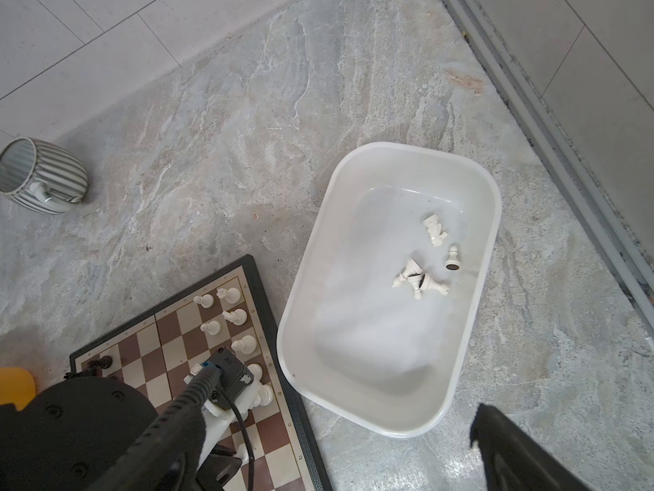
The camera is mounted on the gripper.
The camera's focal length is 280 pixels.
Input: Would shoving the board seen at (158, 344) leftward bring it closer to the middle of the picture? Format: JSON
Output: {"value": "no"}
Input: If the gripper moved right, as seen from its wrist camera, would that carry it toward the white pawn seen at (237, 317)? Format: JSON
Output: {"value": "no"}
